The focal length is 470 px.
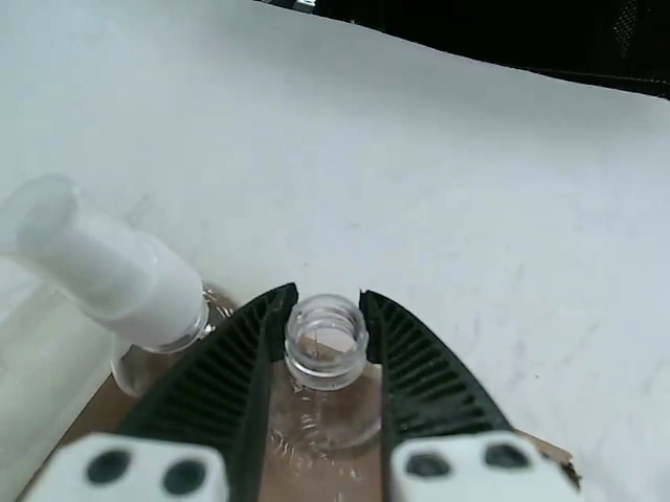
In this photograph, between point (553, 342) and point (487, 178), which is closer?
point (553, 342)

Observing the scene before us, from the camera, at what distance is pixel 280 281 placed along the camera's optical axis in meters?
0.260

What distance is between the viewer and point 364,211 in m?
0.293

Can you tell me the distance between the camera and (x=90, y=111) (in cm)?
34.6

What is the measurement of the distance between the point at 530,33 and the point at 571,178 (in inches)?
6.29

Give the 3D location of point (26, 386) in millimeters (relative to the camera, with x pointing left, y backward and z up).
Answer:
(148, -220, -63)

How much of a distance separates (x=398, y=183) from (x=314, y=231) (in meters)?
0.068

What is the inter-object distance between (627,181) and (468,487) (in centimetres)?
30.7

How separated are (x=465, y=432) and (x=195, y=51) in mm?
397

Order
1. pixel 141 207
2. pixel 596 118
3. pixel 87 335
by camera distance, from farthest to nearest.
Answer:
pixel 596 118 → pixel 141 207 → pixel 87 335

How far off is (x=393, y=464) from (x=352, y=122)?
295mm

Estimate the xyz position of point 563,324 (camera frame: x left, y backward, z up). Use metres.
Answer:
(-0.116, -0.250, -0.039)

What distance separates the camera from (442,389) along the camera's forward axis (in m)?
0.098

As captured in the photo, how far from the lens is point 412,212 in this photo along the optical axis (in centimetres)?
29.4

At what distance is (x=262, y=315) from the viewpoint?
0.131 meters

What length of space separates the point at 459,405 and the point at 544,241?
217 millimetres

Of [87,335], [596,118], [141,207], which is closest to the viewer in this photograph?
[87,335]

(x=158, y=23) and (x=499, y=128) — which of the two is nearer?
(x=499, y=128)

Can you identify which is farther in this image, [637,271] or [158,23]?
[158,23]

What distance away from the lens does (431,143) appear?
33.4cm

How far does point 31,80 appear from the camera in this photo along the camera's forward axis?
367mm

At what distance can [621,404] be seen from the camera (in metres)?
0.225

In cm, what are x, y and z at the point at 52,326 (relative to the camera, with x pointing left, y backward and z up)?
(14.7, -23.9, -3.8)
